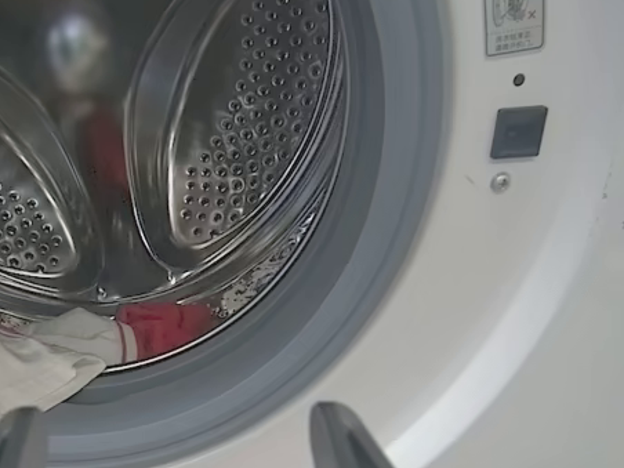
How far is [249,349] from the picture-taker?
0.34m

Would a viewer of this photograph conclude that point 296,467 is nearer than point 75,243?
Yes

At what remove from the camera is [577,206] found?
322 millimetres

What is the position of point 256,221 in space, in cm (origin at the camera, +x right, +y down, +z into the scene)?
(-5.5, -1.2, 67.5)

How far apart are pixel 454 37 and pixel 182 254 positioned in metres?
0.43

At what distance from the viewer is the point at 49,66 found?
1.849 feet

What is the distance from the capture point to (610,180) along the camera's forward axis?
321 mm

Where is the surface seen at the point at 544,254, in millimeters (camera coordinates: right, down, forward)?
(101, 11, 329)

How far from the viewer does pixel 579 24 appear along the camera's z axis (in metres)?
0.29

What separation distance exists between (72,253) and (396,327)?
0.41 m

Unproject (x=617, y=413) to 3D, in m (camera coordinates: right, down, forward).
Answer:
(0.159, 0.096, 0.381)

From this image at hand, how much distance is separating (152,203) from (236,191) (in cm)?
8.2

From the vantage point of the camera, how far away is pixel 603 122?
0.31 meters

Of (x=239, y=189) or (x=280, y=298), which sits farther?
(x=239, y=189)

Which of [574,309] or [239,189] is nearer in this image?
[574,309]

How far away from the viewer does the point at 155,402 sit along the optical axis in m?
0.34

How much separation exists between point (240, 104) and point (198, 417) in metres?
0.37

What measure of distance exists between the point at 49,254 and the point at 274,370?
1.250 feet

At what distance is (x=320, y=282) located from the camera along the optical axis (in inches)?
12.86

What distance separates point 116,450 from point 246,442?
0.228ft

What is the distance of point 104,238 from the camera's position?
2.115ft
